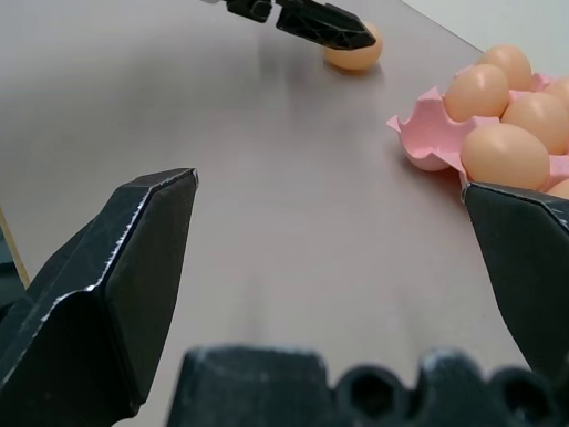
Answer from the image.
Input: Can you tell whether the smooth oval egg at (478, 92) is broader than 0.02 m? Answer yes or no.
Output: yes
